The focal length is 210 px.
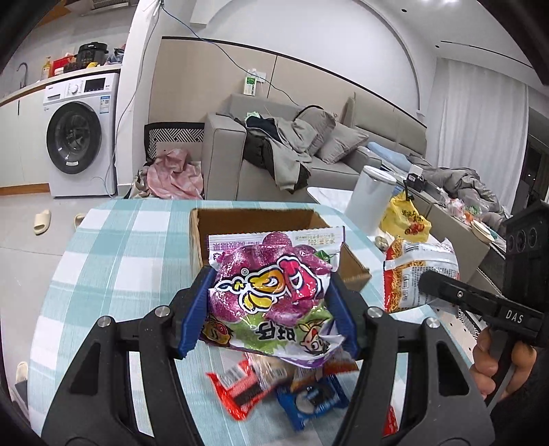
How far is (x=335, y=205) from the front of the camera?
1183 mm

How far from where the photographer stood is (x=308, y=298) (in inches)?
3.67

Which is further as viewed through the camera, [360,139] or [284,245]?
[360,139]

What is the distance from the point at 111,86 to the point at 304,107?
199.3 cm

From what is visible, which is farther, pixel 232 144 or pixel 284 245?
pixel 232 144

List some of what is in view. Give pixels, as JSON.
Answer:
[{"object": "cardboard box", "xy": [203, 235]}]

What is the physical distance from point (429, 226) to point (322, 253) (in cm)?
114.4

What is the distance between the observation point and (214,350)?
271 mm

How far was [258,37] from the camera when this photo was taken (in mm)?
1648

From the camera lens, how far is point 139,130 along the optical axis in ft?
5.26

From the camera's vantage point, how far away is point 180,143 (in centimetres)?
203.3

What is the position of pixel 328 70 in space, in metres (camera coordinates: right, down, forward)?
(0.721, -1.763, 2.038)

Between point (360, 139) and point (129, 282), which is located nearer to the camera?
point (129, 282)

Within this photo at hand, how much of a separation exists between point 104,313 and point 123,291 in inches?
2.42

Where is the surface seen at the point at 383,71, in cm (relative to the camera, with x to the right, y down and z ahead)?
(165.6, -210.2, 220.5)

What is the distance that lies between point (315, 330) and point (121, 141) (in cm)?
192.8

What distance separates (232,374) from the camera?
0.715 feet

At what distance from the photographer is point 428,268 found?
175 millimetres
